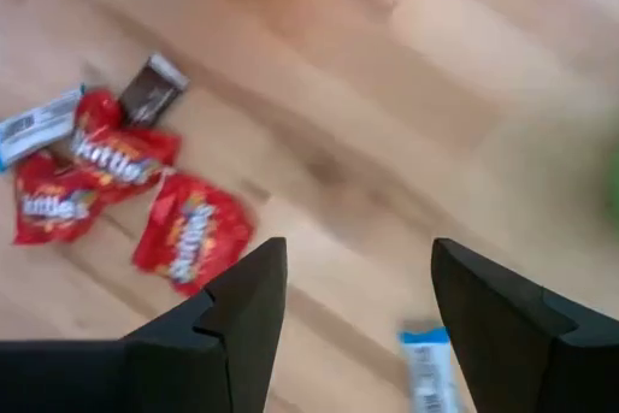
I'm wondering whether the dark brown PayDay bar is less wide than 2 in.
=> yes
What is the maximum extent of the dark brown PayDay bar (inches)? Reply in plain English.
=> About 1.9 in.
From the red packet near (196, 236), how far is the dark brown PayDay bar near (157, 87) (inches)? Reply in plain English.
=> ~4.1 in
